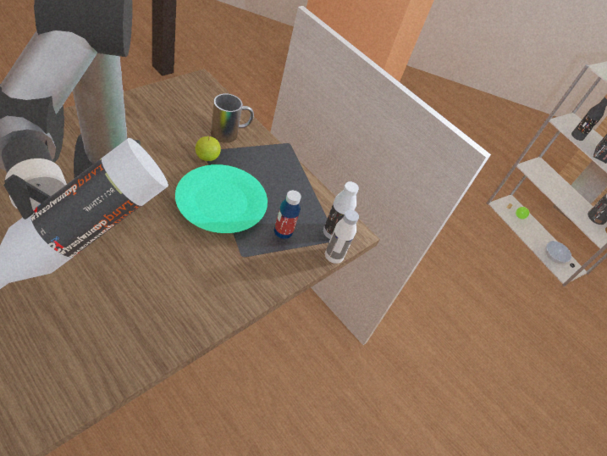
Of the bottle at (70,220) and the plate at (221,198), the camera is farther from the plate.
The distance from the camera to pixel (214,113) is 1.30 m.
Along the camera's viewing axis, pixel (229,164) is 1.31 m out.
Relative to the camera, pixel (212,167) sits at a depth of 1.26 m.
